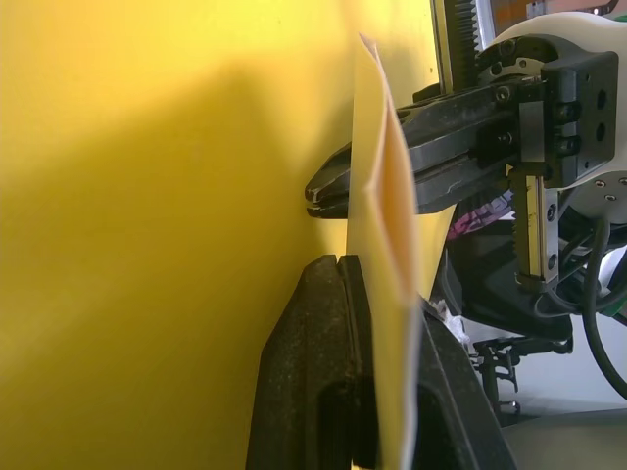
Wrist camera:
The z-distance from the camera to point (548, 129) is 0.12 m.
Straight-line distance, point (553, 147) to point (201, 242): 0.11 m.
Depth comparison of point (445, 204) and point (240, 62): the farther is point (445, 204).
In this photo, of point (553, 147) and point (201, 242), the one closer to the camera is point (201, 242).
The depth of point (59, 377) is 0.06 m.
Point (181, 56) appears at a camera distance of 0.07 m.
